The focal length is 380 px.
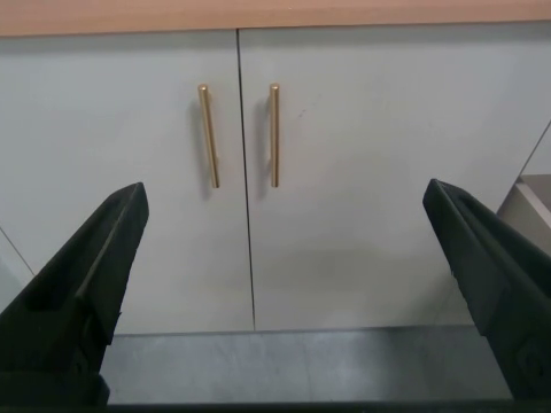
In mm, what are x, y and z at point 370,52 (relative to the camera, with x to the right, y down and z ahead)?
(107, -175, 427)

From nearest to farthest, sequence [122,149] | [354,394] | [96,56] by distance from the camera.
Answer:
[96,56] < [122,149] < [354,394]

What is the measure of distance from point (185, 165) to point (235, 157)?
0.236 feet

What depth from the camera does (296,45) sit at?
1.359 ft

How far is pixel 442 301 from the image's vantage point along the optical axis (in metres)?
0.843

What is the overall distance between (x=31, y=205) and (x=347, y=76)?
0.488 m

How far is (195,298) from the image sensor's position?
0.762 metres

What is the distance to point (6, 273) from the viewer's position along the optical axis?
63.6 cm

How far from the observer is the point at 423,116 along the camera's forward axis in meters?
0.494

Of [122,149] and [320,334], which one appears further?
[320,334]

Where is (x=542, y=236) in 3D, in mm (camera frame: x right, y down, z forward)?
(397, 45, 562)

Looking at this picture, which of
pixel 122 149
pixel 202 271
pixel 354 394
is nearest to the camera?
pixel 122 149

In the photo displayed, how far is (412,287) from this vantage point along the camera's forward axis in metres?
0.791

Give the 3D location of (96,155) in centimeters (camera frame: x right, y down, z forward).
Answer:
(-24.0, -6.9, 49.2)

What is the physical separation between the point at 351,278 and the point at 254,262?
8.14 inches

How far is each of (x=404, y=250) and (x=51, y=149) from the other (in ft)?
1.970

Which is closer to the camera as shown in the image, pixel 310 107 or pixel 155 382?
pixel 310 107

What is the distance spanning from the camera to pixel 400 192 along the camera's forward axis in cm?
58.9

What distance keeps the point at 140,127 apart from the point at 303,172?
232mm

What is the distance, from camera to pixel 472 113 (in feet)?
1.632

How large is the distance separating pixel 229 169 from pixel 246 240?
0.160m

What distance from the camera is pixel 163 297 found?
747 millimetres

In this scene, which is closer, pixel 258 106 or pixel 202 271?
pixel 258 106
